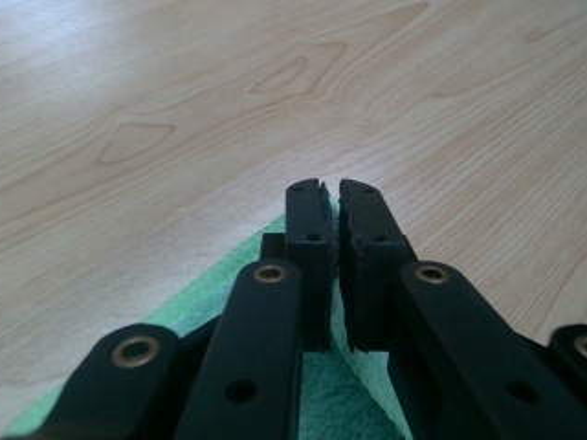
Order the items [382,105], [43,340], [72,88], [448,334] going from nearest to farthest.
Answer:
[448,334]
[43,340]
[72,88]
[382,105]

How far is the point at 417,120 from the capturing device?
185 millimetres

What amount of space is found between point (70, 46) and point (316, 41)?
10.9 centimetres

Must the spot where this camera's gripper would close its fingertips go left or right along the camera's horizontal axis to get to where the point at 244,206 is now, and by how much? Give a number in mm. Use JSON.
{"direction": "left", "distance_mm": 25}

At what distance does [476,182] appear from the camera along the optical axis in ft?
0.57

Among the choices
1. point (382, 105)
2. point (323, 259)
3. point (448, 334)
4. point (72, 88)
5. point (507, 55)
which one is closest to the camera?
point (448, 334)

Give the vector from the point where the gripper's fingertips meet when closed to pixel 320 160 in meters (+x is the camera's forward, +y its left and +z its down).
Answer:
(0.056, -0.004, -0.020)

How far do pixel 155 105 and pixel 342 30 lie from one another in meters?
0.10

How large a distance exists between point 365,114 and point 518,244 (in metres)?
0.09

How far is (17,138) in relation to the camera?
14.4 centimetres

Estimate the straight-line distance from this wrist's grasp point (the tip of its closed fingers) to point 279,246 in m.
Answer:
0.02

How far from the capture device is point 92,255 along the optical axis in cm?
13.0

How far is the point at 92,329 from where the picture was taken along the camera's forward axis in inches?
4.73

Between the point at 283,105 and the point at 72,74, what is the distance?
8.6cm

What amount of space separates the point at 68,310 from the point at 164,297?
1.09 inches

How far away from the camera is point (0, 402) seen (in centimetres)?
10.8

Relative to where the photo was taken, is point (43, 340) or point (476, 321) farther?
point (43, 340)

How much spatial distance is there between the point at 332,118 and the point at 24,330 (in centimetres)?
13.6

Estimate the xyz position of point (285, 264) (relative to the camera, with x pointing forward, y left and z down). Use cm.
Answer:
(7.9, 0.2, 0.9)

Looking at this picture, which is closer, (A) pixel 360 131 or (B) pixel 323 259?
(B) pixel 323 259

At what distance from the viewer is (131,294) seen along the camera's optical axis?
0.415 feet

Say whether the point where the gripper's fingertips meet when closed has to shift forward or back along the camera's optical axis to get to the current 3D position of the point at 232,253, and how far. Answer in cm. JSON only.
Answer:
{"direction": "forward", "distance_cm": 2.9}

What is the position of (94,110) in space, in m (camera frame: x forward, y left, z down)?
(0.155, 0.076, -0.042)

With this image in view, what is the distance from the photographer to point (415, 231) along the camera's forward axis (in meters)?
0.16

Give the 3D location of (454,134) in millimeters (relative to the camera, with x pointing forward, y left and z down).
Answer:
(185, -76, -40)

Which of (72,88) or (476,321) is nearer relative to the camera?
(476,321)

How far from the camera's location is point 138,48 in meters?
0.17
